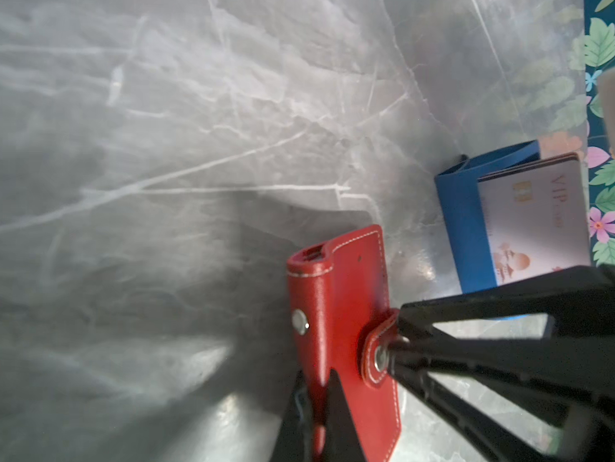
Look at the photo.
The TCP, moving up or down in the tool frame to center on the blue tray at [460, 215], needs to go 1.0cm up.
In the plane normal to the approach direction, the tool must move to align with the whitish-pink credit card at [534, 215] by 12.8cm to the right and 1.5cm up.
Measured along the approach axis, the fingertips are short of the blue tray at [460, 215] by 10.3cm.
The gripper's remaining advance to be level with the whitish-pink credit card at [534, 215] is 9.3cm.
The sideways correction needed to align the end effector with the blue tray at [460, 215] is 8.8cm to the right.
